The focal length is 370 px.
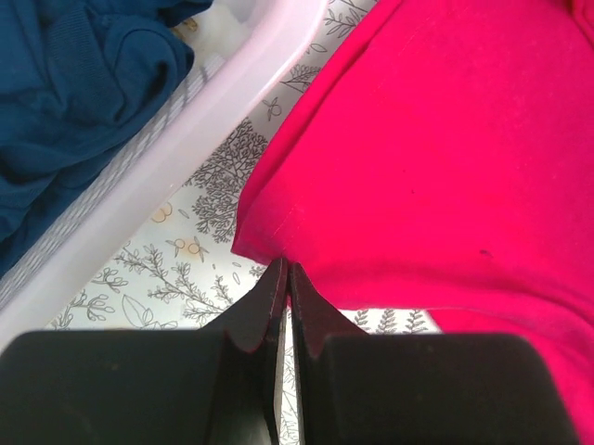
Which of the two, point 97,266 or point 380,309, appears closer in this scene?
point 97,266

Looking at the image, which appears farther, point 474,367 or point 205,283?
point 205,283

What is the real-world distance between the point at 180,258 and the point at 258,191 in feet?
0.228

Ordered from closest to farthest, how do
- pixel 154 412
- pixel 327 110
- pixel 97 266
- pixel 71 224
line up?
1. pixel 154 412
2. pixel 97 266
3. pixel 71 224
4. pixel 327 110

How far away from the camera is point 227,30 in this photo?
0.618 feet

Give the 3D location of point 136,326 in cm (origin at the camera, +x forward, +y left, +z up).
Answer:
(24.0, 10.1, -6.7)

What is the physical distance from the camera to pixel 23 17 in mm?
145

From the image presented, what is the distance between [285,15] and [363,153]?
0.127 m

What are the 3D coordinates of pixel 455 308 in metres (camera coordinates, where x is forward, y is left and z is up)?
(0.248, -0.113, -0.057)

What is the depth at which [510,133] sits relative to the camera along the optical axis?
8.51 inches

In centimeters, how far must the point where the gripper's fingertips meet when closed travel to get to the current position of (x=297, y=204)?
6.4

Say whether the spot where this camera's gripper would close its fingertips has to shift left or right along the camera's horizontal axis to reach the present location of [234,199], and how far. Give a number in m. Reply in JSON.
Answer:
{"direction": "left", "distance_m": 0.032}

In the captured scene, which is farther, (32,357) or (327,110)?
(327,110)

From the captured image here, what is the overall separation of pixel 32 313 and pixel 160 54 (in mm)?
106

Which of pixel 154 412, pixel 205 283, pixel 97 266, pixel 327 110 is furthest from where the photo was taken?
pixel 205 283

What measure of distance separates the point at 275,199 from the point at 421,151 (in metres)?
0.094

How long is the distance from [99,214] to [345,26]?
0.157m

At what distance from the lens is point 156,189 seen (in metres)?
0.110

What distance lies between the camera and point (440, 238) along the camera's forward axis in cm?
23.4

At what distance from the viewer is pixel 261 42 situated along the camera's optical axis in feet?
0.317

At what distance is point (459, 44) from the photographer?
194 millimetres

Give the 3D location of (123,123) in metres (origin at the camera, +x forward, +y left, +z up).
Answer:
(0.166, 0.076, 0.047)

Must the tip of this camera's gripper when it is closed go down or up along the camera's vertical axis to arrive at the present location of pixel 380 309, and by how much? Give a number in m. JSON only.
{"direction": "down", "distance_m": 0.038}

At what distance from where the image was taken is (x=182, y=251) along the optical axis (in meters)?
0.225

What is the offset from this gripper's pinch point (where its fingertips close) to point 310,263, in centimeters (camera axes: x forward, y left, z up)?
(6.4, -1.3, -0.4)

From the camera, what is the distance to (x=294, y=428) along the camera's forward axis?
26.8 cm

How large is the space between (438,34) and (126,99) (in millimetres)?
162
